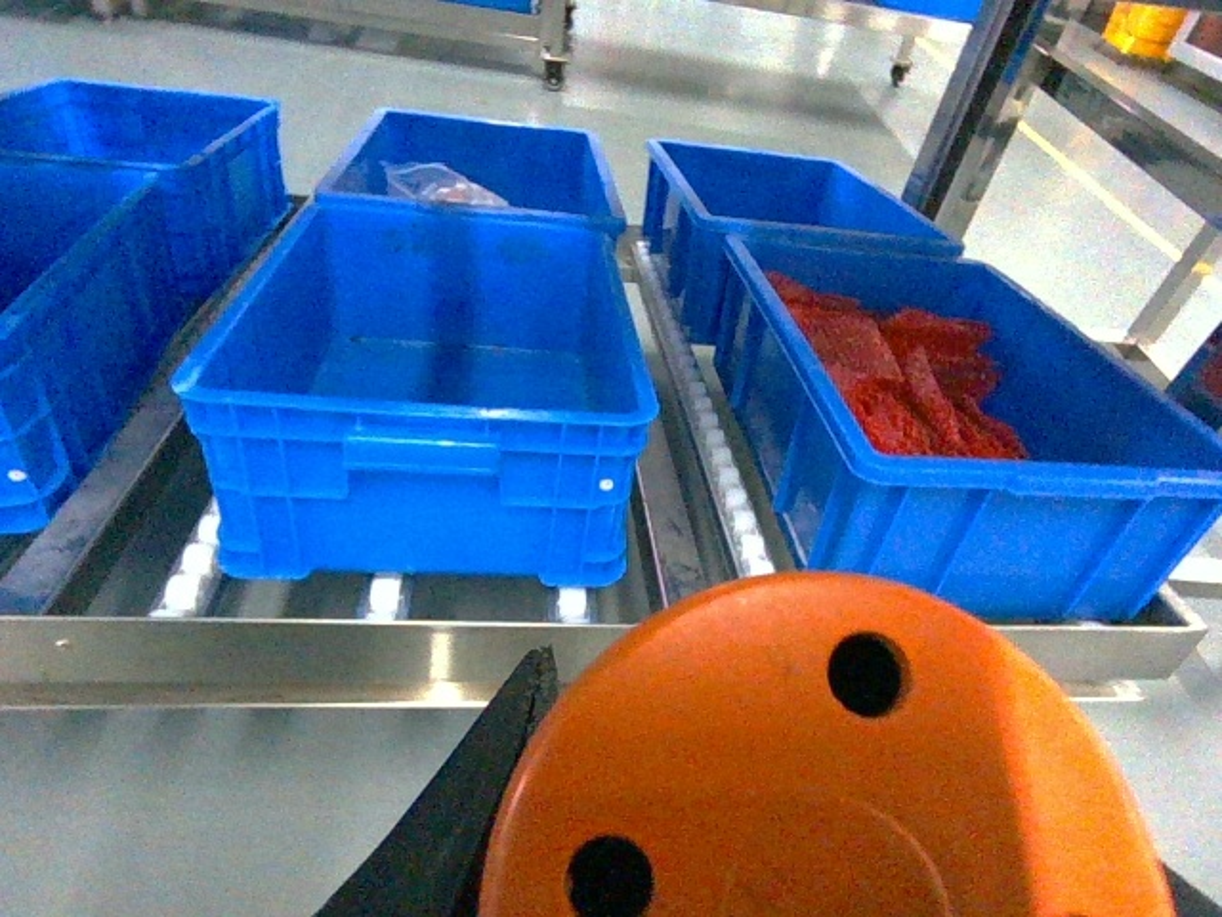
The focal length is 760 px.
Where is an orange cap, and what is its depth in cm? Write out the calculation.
Pixel: (823, 767)
Opposite edges: (529, 744), (1104, 744)
Size in pixels = 1104 - 529 = 575 px
Real size ~ 5.3 cm
Depth = focal length * real size / size in pixels = 760 * 5.3 / 575 = 7.0 cm
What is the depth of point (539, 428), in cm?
52.2
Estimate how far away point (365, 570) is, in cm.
59.1
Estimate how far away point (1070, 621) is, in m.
0.680
